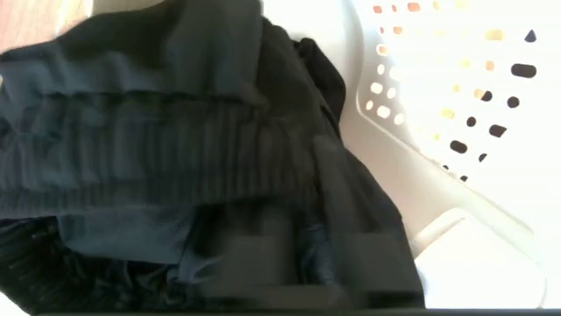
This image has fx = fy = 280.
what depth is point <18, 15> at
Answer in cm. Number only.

35.4

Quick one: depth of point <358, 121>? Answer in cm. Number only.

47.4

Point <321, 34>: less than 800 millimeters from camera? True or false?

true

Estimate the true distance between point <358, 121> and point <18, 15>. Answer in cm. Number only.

48.8

